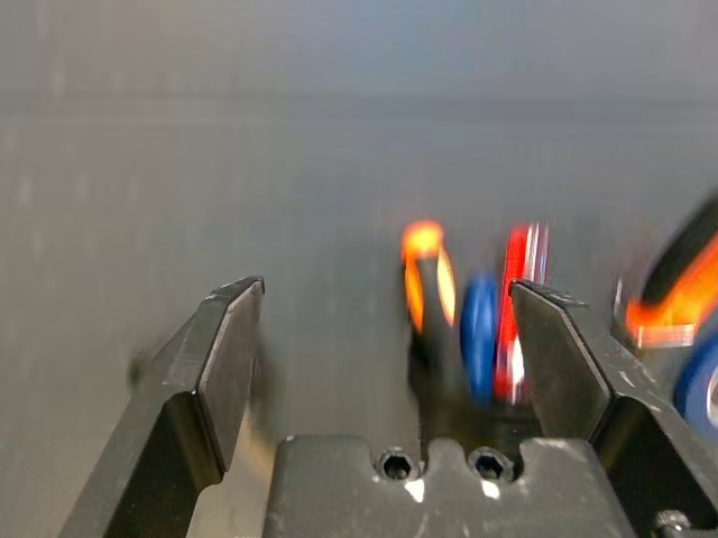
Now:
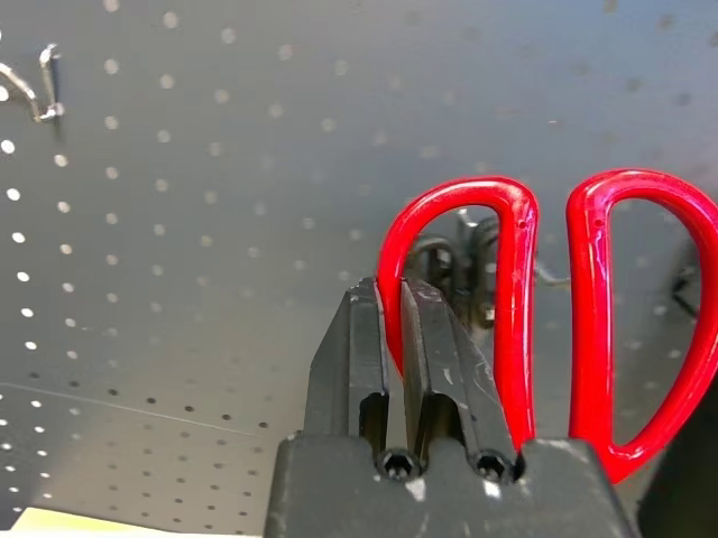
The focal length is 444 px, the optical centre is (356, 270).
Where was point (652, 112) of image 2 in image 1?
[325, 186]
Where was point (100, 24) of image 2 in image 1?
out of view
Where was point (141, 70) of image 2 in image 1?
out of view
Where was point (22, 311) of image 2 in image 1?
out of view
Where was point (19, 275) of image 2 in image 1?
out of view
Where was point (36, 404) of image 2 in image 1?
out of view
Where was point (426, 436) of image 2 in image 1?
on the gripper
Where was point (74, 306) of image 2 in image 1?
out of view
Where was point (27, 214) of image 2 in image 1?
out of view
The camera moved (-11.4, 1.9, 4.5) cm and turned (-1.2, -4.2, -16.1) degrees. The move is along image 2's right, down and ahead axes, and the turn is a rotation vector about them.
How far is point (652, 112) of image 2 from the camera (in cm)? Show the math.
In image 1: (325, 186)
Lens distortion: small
Without the rotation = (325, 186) rotated by (1.2, 4.2, 16.1) degrees = (383, 176)
Parallax in x = 383 − 652 = -269 px
Pixels from centre = 383 − 356 = 27 px
Depth = (focal length × move right − pixels from centre × move ahead) / parallax = (444 × (-11.4) − 27 × 4.5) / (-269) = (-5061.6 − 121.5) / (-269) = -5183.1 / (-269) = 19.3 cm
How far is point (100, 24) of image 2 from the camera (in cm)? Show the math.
In image 1: out of view, so can't triangulate
Estimated depth ≈ 18.0 cm
